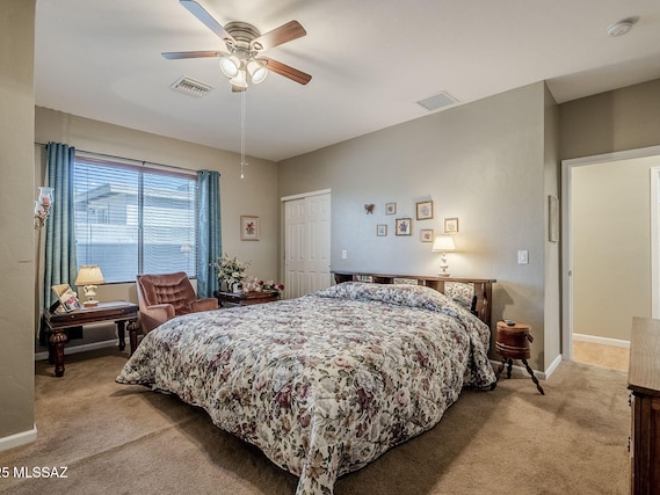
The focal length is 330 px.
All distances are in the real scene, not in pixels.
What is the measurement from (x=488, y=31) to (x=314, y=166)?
10.5 ft

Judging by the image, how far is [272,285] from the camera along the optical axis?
503 cm

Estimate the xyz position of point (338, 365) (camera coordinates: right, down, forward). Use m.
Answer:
(0.04, 0.59, 1.67)

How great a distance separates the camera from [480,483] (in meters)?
1.68

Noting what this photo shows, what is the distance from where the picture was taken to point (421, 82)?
3.10 meters

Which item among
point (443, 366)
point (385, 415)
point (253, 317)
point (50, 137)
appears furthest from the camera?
point (50, 137)

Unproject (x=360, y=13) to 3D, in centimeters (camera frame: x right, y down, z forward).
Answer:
(20, -154, 219)

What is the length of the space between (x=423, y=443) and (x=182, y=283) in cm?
352

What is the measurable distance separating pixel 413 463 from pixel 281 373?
91 cm

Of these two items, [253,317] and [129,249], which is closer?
[253,317]

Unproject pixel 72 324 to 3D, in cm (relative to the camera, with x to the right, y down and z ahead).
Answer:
(-247, 74, 328)

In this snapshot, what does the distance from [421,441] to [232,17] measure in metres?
2.99

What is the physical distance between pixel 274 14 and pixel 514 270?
116 inches

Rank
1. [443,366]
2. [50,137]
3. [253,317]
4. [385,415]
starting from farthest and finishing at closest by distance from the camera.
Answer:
[50,137] > [253,317] > [443,366] > [385,415]

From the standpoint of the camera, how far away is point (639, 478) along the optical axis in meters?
1.01

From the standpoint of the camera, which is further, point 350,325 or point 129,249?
point 129,249

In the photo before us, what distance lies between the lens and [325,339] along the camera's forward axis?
207 centimetres

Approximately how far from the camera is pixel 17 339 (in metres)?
2.05

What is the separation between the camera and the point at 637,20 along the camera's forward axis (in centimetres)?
222

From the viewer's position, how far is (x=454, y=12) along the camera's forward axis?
2155mm

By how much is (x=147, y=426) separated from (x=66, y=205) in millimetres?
2848

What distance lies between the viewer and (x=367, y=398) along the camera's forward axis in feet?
5.37

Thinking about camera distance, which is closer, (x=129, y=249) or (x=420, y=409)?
(x=420, y=409)
